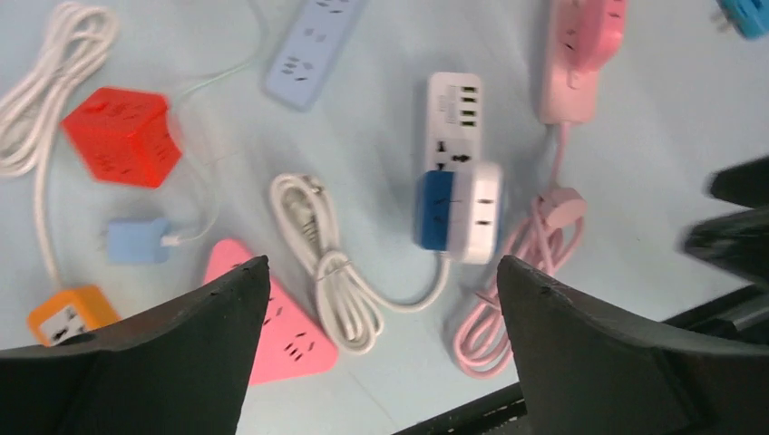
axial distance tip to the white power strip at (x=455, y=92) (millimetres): 232
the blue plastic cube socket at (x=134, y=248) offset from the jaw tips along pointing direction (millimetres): 123
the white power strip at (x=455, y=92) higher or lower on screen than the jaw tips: higher
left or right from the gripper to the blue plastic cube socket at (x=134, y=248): left
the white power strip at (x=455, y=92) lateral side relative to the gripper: right
